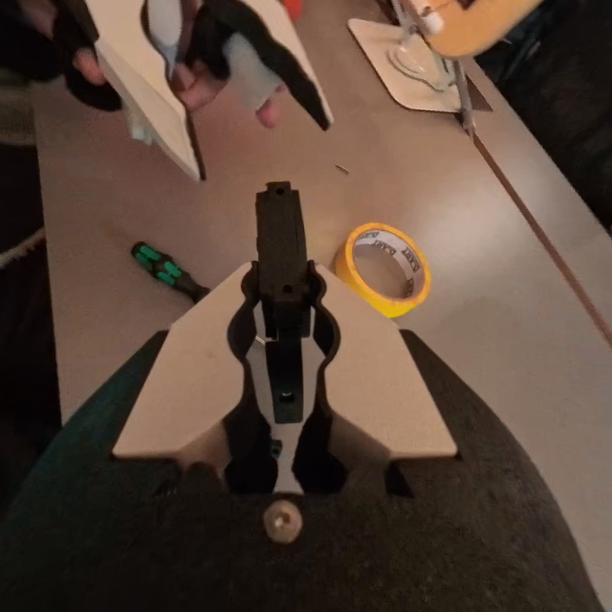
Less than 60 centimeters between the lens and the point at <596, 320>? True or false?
true
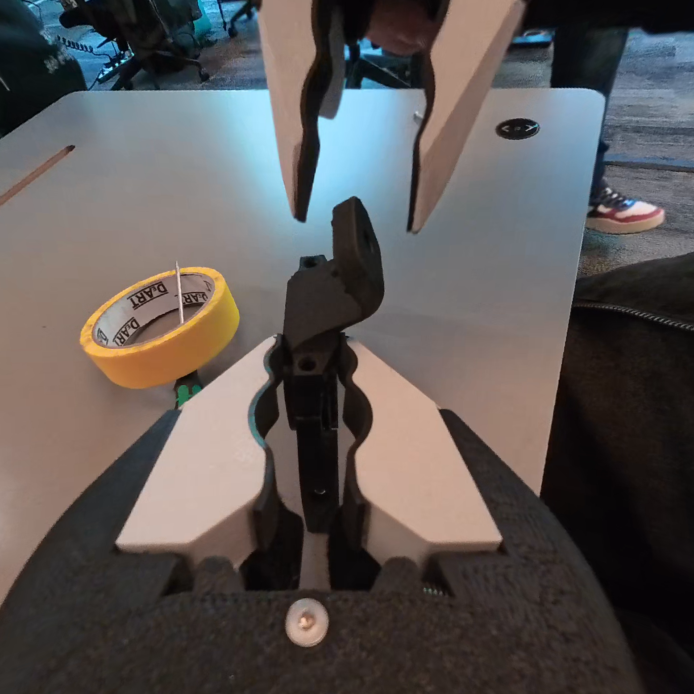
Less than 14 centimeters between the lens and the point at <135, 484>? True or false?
true
